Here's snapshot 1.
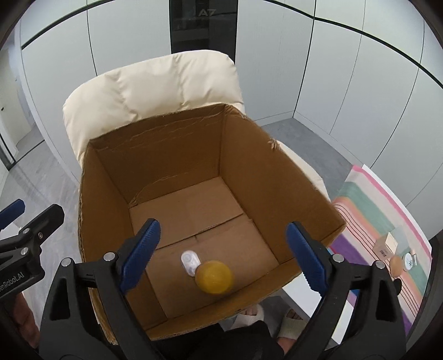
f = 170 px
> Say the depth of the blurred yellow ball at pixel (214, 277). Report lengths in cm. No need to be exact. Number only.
25
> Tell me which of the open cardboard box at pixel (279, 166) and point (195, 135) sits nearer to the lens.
open cardboard box at pixel (279, 166)
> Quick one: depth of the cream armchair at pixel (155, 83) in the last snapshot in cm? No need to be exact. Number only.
38
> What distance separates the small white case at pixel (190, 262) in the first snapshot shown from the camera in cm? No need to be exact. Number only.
30
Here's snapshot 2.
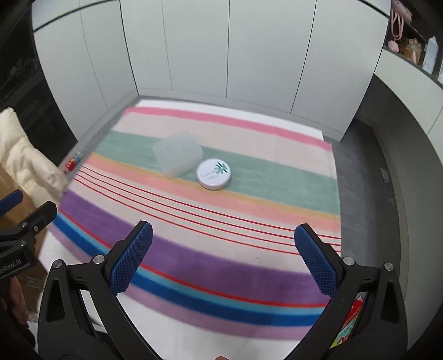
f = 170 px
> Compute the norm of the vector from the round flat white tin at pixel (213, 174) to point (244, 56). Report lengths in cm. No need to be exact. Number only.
93
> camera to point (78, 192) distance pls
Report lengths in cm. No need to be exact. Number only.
27
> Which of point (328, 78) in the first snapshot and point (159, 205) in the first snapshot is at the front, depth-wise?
point (159, 205) in the first snapshot
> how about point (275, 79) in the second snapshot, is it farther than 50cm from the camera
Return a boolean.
true
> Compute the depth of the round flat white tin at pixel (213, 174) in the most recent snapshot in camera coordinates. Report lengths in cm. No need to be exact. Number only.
28
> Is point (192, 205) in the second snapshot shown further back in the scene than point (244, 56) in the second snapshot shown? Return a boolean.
false
